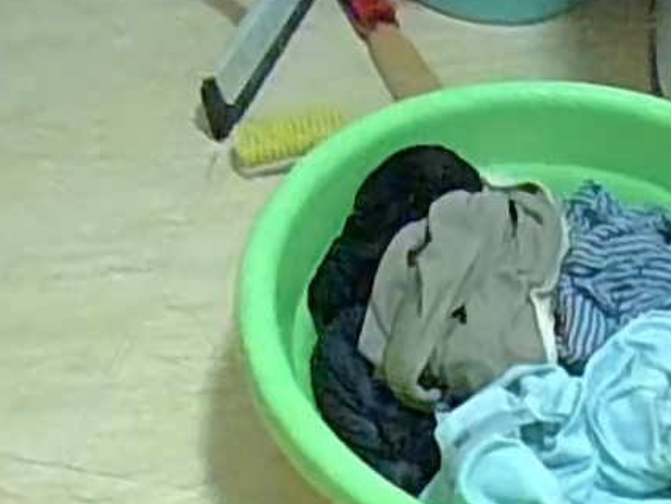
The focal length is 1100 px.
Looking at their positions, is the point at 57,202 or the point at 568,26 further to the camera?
the point at 568,26

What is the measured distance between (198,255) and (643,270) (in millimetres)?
313

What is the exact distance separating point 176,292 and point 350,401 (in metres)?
0.20

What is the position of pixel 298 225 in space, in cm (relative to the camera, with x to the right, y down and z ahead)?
(-2.1, -1.5, 63.3)

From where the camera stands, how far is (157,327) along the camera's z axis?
740 millimetres

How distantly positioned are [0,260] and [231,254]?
160 millimetres

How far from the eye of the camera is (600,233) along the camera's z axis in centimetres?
64.0

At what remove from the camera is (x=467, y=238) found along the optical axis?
61.9 cm

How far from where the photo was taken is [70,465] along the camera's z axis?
66.8 centimetres

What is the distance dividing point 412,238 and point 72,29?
474mm

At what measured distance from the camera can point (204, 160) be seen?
0.85 m

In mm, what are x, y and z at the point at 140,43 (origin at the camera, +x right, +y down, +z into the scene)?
(-164, -176, 964)

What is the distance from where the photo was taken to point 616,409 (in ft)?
1.82

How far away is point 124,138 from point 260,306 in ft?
1.08

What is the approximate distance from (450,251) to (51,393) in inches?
10.78

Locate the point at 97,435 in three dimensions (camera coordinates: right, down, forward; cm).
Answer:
(-14.3, 11.1, 68.4)

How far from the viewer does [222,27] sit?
0.99 m

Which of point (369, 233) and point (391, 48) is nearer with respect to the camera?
point (369, 233)

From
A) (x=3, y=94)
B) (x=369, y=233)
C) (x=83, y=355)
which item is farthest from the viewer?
(x=3, y=94)

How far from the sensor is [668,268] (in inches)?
24.89

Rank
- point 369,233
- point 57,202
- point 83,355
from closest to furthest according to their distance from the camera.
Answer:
point 369,233
point 83,355
point 57,202

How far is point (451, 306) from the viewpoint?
23.56 inches

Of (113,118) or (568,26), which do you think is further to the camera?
(568,26)
